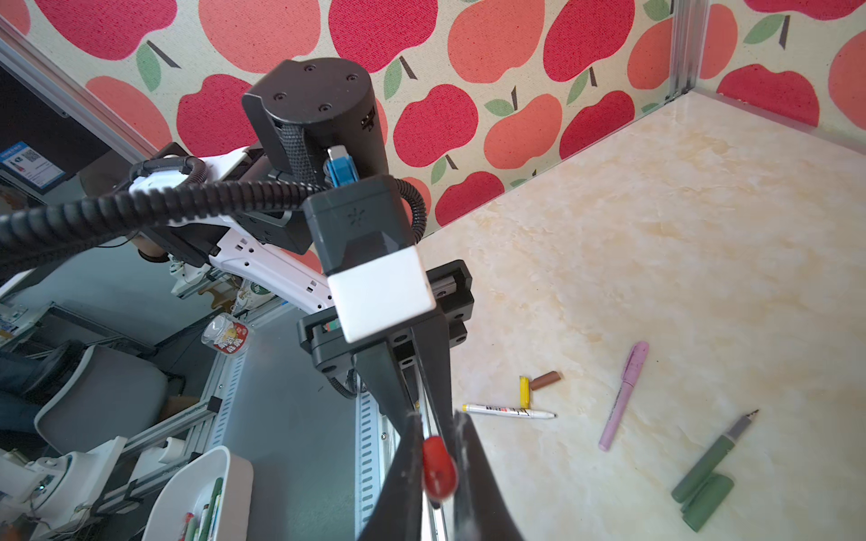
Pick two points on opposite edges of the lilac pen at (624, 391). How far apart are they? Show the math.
Real size: about 13.6 cm
Edges: (603, 450), (643, 341)
Size in pixels = sqrt((643 - 603)^2 + (450 - 341)^2) = 116 px
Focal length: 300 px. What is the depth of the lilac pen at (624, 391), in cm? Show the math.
Distance from the camera = focal length * real size / size in pixels = 300 * 13.6 / 116 = 35.2 cm
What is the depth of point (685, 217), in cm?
47.8
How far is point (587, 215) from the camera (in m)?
0.565
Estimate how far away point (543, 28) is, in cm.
56.6
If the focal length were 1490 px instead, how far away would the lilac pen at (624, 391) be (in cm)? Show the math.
Distance from the camera = focal length * real size / size in pixels = 1490 * 13.6 / 116 = 174.7 cm
